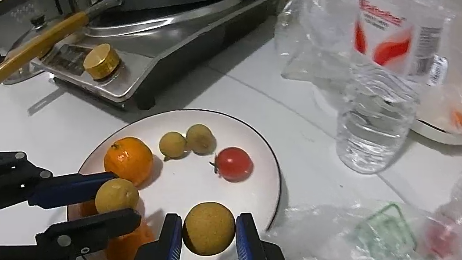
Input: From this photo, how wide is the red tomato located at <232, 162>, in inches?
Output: I'd say 1.2in.
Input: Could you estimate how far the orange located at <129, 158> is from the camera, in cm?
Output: Depth: 21.8cm.
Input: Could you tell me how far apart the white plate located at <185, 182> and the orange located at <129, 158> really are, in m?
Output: About 0.054m apart.
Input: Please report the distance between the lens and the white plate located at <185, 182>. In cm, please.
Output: It's roughly 23.6cm from the lens.
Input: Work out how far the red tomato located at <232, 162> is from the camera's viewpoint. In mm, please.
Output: Roughly 218mm from the viewpoint.
